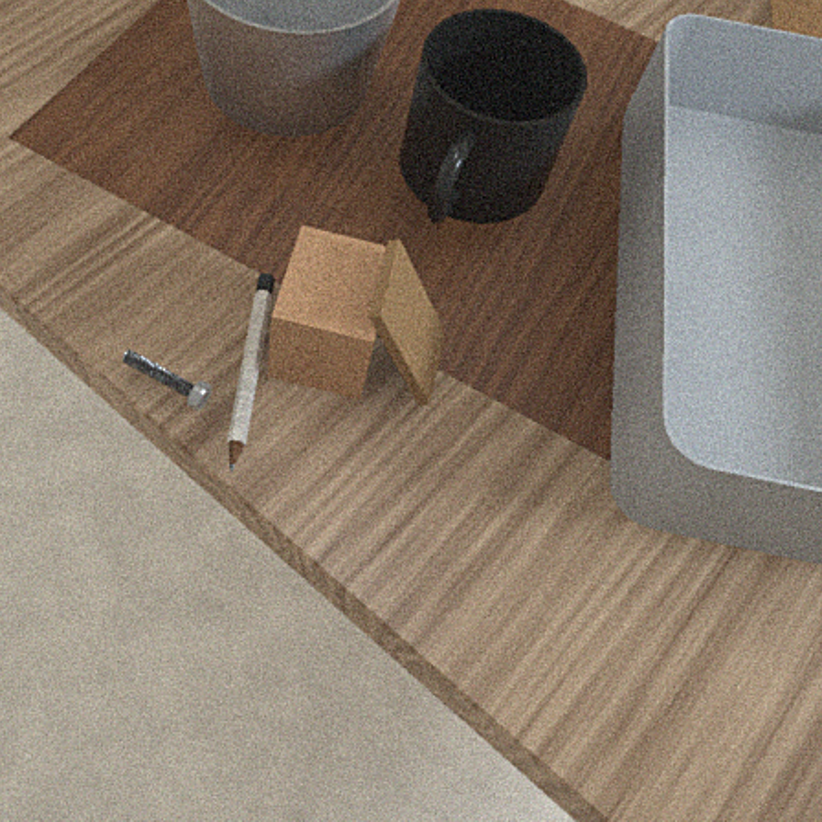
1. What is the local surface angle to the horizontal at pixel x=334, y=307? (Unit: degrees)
Approx. 0 deg.
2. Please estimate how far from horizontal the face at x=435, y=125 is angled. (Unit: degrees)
Approx. 90 deg.
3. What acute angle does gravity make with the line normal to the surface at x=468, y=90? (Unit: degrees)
Approx. 90 deg.
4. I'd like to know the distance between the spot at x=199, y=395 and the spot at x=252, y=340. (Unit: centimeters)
Approx. 4.6 centimetres.
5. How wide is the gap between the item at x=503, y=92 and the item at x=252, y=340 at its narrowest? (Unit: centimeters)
Approx. 9.1 centimetres.
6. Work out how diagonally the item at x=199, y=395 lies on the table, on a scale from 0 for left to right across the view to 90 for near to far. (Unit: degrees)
Approx. 27 deg.
